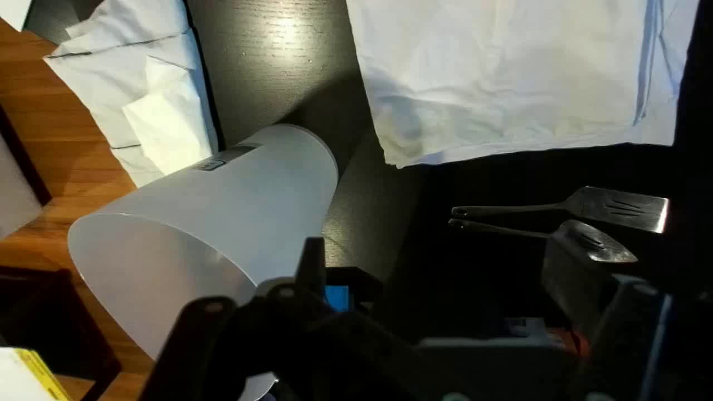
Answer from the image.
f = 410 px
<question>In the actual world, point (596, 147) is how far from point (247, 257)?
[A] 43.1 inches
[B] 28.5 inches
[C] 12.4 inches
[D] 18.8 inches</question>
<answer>[D]</answer>
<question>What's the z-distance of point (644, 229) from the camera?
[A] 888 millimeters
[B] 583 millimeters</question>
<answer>[B]</answer>
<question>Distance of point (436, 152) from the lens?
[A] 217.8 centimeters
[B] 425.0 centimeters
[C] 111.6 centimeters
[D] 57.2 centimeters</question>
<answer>[D]</answer>
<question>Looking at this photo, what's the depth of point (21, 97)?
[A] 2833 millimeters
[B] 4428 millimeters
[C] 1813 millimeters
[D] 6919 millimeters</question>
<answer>[C]</answer>
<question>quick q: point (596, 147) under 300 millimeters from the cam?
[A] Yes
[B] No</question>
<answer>[B]</answer>
